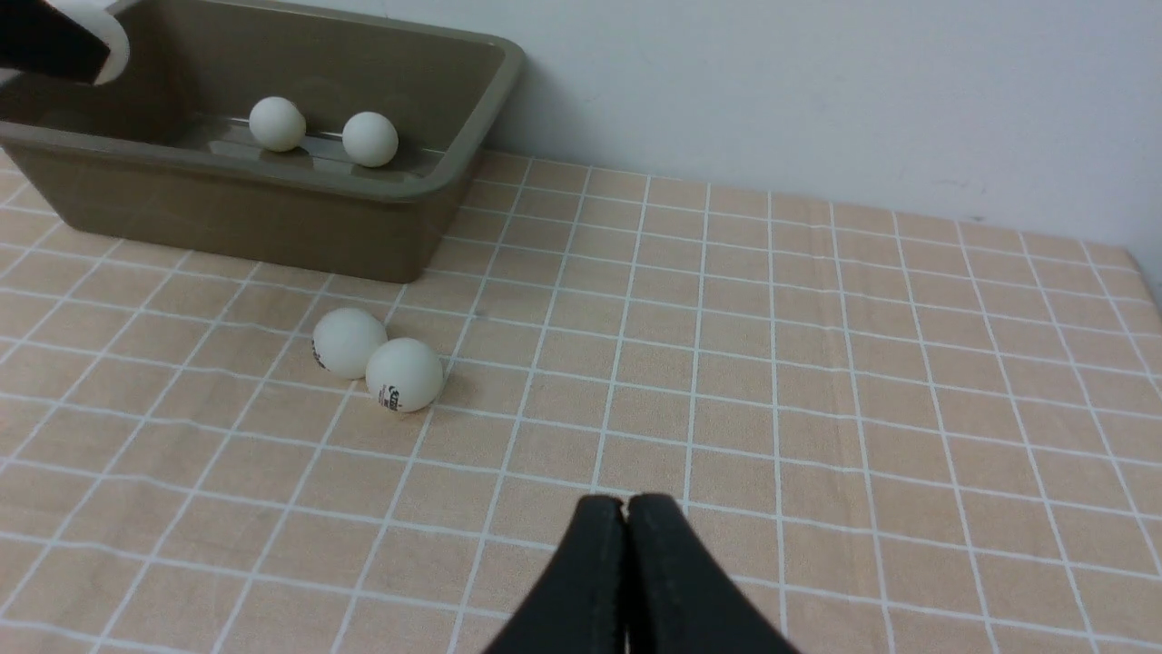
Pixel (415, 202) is eighty-three millimetres above the table.
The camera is three hundred forty-four millimetres above the table.
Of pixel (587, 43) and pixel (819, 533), pixel (587, 43) is higher.
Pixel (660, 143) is twenty-five millimetres above the table.
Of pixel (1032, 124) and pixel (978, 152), pixel (1032, 124) is higher.
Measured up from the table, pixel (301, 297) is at zero millimetres.
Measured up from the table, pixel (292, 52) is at sixty-eight millimetres.
